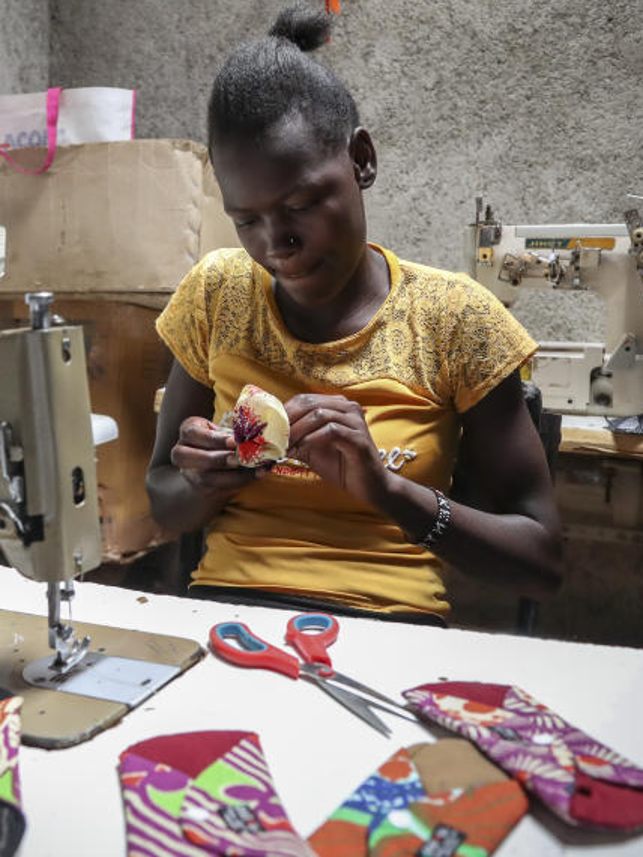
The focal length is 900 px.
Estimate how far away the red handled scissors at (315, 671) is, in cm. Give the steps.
Edge pixels: (213, 625), (417, 719)
Real size across the line of sight ≈ 24.1 cm
Size in the image = √((417 − 213)² + (719 − 625)²) = 225 px
Distance = focal length × real size / size in the image = 900 × 24.1 / 225 = 96.4 cm
